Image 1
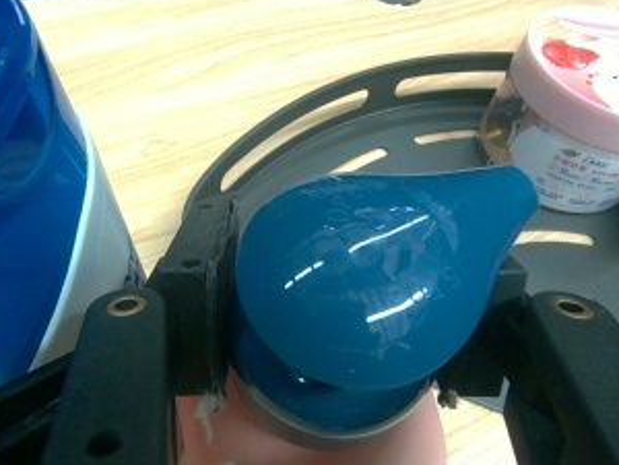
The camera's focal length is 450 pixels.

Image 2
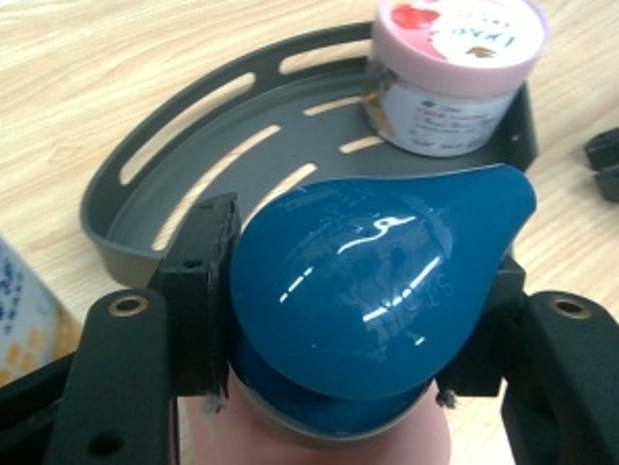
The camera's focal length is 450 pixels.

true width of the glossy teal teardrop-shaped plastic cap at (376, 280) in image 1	4.5 centimeters
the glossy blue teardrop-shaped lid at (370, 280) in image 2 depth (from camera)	7.2 centimeters
